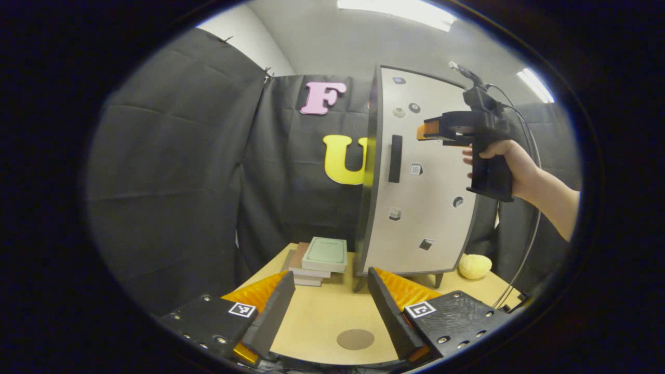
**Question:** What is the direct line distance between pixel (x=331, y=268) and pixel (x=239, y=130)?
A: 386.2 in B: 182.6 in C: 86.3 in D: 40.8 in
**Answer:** D

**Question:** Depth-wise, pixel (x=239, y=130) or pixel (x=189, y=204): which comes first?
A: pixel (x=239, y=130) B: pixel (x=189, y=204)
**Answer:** B

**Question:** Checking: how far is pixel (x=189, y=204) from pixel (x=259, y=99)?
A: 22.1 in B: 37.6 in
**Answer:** B

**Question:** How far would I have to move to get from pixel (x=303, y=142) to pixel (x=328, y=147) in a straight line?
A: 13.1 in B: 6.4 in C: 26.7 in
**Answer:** B

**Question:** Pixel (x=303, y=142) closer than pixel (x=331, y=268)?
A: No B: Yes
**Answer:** A

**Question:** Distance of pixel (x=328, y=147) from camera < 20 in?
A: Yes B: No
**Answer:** B

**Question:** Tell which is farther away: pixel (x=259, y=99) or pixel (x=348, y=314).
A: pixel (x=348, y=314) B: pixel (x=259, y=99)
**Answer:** B

